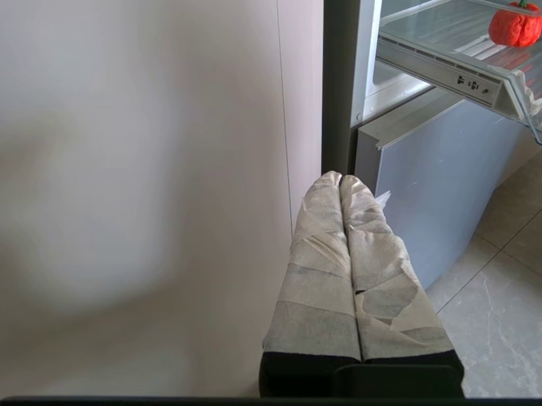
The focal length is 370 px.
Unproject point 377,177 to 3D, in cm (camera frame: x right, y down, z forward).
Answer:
(16.3, -3.8, 54.7)

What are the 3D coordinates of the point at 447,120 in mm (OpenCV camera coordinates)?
(297, -139, 594)

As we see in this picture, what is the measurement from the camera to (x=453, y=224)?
3.179 ft

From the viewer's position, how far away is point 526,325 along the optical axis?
1.124 meters

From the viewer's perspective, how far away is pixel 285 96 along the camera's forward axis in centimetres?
46.0

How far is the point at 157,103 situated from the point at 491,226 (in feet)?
4.750

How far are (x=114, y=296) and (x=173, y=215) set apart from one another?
0.128m

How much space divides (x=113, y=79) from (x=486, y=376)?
1.228 metres

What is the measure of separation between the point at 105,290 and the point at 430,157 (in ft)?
1.762

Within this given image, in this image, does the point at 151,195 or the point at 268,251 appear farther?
the point at 268,251

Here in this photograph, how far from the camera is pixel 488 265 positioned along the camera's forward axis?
4.228ft

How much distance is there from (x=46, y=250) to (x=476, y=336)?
121.1 centimetres

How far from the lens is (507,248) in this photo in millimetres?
1325

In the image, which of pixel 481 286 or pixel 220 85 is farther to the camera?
pixel 481 286

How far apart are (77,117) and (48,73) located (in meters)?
0.041

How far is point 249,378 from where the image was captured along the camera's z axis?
90.0 centimetres

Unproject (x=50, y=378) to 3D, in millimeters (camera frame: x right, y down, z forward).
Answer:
(-276, 221, 489)

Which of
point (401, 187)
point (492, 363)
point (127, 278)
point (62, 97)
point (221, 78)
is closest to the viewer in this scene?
point (62, 97)

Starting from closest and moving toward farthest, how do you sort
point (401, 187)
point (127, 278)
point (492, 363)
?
point (127, 278), point (401, 187), point (492, 363)

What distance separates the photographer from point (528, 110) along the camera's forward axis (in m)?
0.408

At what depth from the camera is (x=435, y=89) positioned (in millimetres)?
614

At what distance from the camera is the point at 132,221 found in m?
0.427

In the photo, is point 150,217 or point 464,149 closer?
point 150,217
